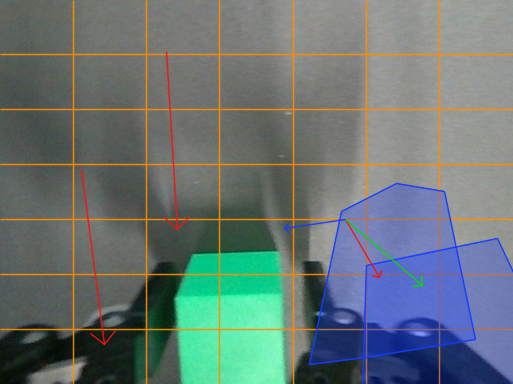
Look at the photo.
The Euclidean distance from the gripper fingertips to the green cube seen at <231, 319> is 3.0 cm.
